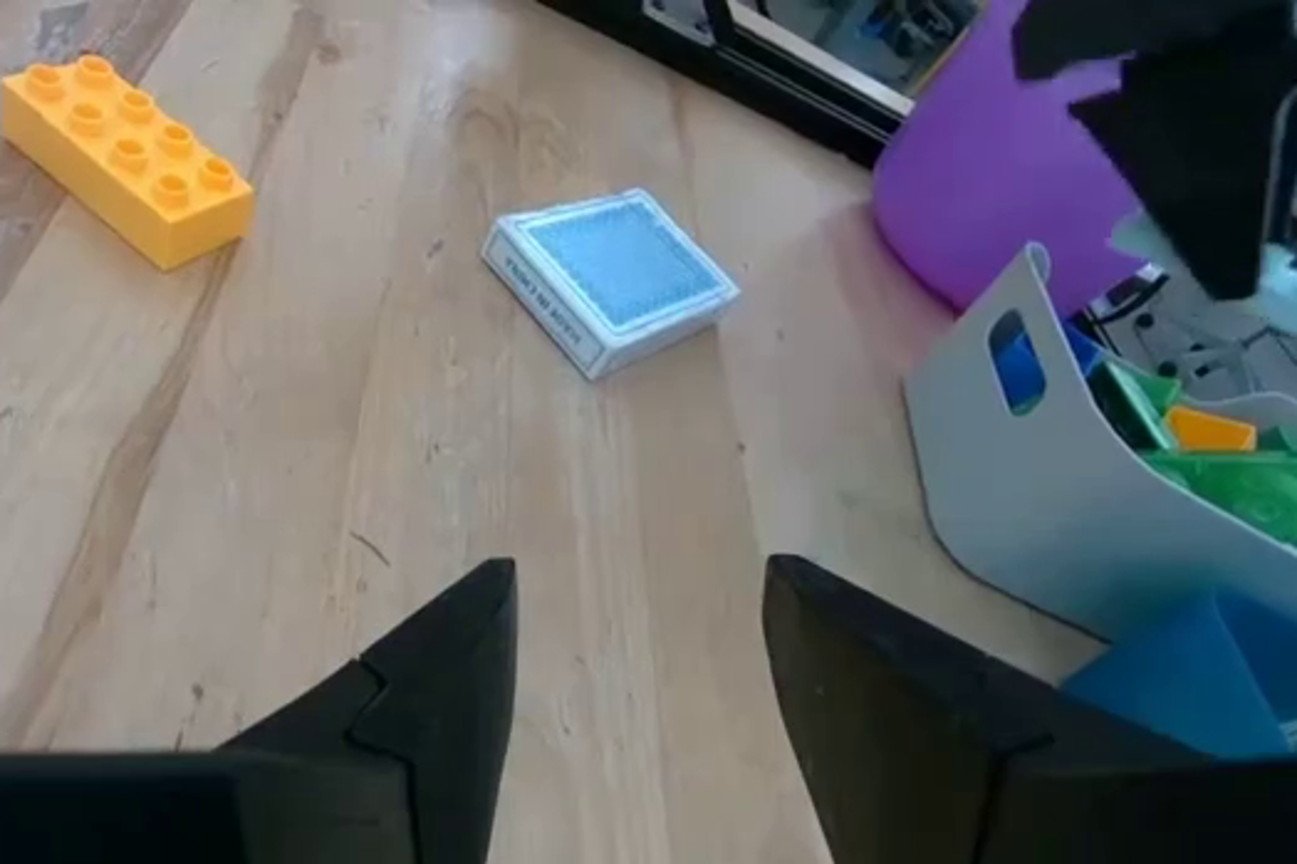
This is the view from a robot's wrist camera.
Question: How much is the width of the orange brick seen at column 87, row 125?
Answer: around 35 millimeters

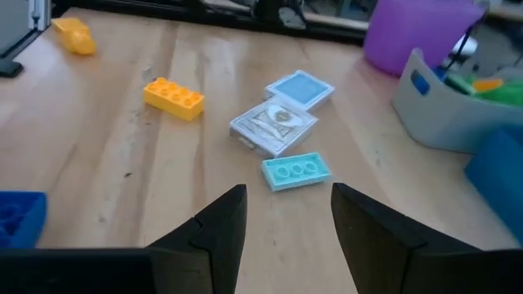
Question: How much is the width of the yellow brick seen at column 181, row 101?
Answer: around 34 millimeters

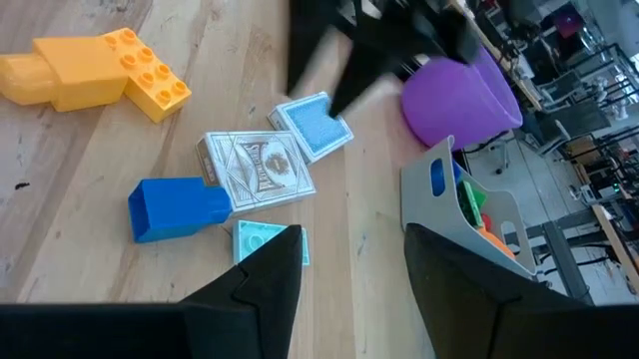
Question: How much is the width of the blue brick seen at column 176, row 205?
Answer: around 36 millimeters

